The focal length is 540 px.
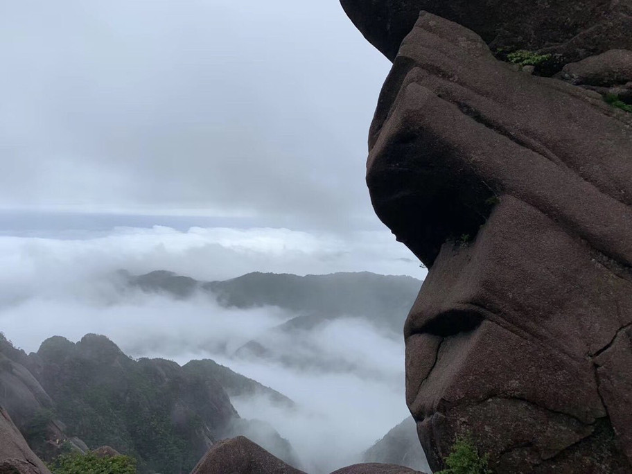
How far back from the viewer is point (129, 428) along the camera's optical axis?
7181cm

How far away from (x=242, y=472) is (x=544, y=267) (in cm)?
931

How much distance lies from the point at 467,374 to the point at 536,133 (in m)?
5.35

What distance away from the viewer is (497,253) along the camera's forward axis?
420 inches

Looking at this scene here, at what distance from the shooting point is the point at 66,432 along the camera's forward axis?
201 ft

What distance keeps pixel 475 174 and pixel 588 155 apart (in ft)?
7.42

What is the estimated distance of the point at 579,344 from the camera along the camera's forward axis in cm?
974

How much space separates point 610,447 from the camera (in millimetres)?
9234

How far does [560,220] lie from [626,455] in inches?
170

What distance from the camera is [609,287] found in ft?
32.7

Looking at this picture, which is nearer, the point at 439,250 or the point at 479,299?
the point at 479,299

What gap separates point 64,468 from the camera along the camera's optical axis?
15078 millimetres

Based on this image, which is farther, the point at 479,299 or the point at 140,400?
the point at 140,400

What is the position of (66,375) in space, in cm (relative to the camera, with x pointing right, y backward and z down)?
(-3610, -7800, 2013)

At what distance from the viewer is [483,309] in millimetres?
10516

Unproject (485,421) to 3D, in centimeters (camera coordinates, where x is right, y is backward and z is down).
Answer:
(307, -974, 334)

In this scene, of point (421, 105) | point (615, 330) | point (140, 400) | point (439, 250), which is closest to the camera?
point (615, 330)

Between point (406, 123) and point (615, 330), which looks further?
point (406, 123)

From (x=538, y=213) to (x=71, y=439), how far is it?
182 feet

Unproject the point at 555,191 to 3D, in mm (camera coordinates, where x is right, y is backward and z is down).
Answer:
(4799, -10789, -910)

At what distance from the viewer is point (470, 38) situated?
1326cm

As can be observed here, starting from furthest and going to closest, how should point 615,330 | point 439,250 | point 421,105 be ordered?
1. point 439,250
2. point 421,105
3. point 615,330

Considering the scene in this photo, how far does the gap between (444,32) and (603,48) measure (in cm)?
366
